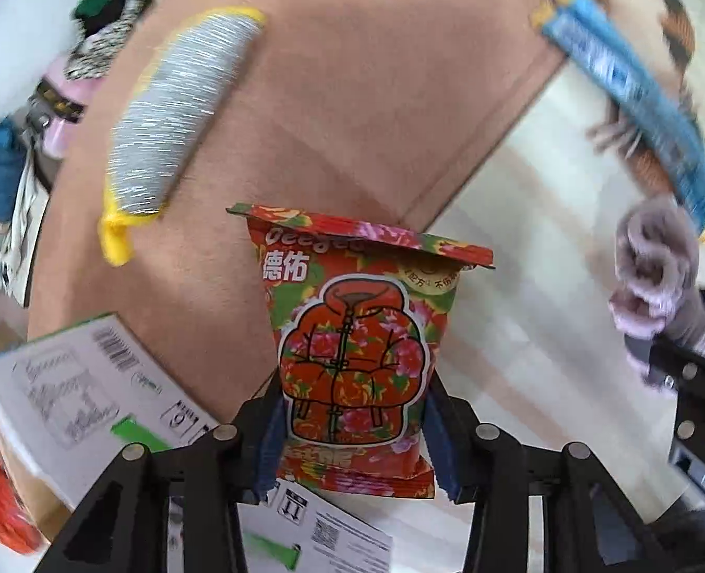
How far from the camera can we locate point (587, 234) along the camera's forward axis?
11.4 cm

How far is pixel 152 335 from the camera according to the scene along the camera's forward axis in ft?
0.51

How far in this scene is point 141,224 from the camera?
13.9 cm

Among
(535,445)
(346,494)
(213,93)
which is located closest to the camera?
(213,93)

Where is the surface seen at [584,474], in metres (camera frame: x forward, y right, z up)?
(0.052, 0.056, -0.046)

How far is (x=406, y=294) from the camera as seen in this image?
0.294 feet

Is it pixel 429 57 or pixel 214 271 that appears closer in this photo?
pixel 429 57

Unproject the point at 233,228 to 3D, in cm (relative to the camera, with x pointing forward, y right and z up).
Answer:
(13.4, -5.3, 2.6)

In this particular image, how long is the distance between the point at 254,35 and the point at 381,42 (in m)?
0.06

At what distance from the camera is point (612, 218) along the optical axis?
0.361 feet

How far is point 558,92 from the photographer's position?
10.2 centimetres

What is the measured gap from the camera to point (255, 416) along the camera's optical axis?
84 millimetres

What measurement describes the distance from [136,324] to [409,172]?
0.17 metres

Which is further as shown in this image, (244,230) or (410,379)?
(244,230)

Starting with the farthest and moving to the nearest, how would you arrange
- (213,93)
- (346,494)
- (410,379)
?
(346,494) → (213,93) → (410,379)

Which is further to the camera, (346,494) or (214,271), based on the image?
(346,494)

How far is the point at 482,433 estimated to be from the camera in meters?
0.07

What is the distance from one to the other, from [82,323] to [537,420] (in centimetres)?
26.3

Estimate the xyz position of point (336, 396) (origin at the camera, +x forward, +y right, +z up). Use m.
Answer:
(0.095, -0.005, -0.034)

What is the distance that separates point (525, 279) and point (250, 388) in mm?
140

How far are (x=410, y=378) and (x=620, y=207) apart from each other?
0.419ft

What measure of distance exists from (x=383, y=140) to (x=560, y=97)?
0.283 ft

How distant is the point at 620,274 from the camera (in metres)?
0.11
